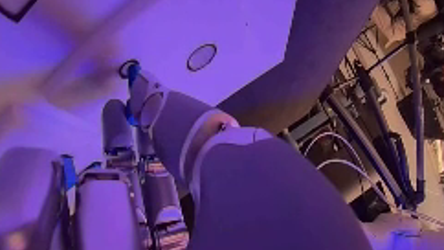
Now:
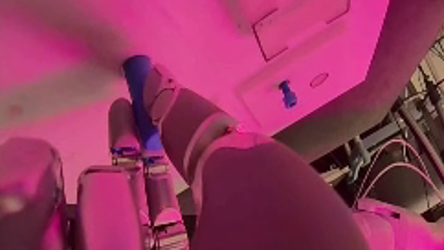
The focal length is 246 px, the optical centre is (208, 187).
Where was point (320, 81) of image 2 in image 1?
[204, 62]
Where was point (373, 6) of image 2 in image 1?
out of view
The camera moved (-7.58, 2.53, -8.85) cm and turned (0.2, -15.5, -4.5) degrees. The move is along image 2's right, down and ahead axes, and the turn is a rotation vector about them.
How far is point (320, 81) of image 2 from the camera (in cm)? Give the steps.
Match in image 1: (204, 62)
Lens distortion: too large to triangulate
Depth: about 24.9 cm
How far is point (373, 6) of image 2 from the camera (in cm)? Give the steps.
Match in image 1: out of view, so can't triangulate
Depth: about 16.7 cm
